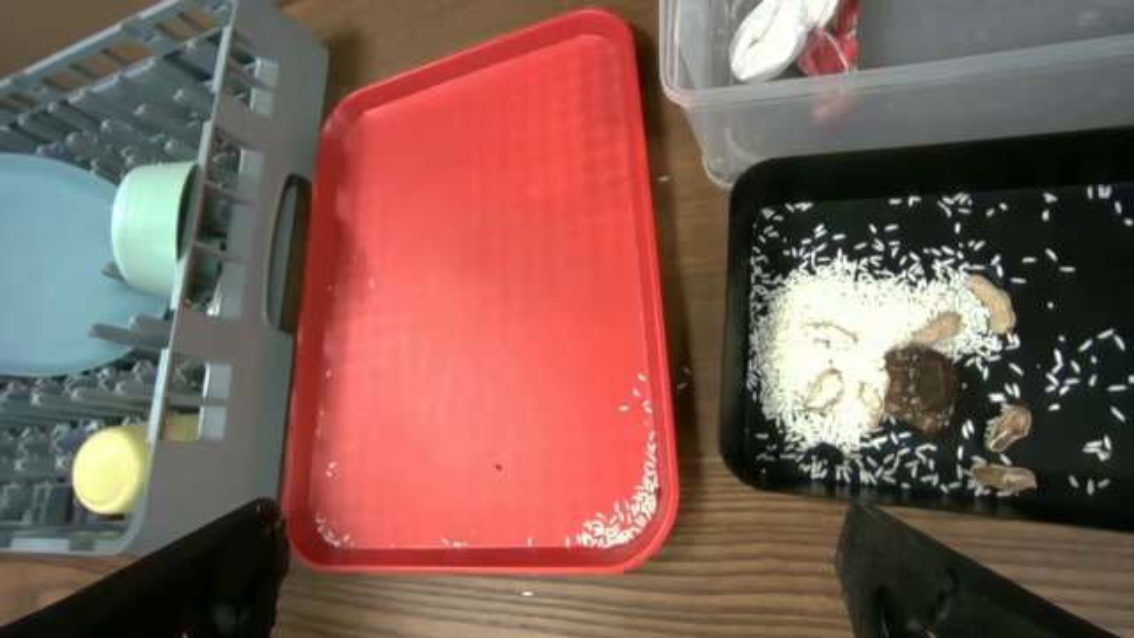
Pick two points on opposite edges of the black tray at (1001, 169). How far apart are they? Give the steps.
Physical size ≈ 18.8 cm
Edge pixels: (927, 147), (927, 507)
Size in the image = 507 - 147 = 360 px
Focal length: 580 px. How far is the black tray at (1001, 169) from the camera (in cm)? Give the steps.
Distance from the camera = focal length * physical size / size in the image = 580 * 18.8 / 360 = 30.3 cm
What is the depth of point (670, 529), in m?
0.336
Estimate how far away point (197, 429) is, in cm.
41.2
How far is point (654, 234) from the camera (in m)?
0.374
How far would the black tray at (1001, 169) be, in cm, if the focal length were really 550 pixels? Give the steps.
Distance from the camera = focal length * physical size / size in the image = 550 * 18.8 / 360 = 28.7 cm
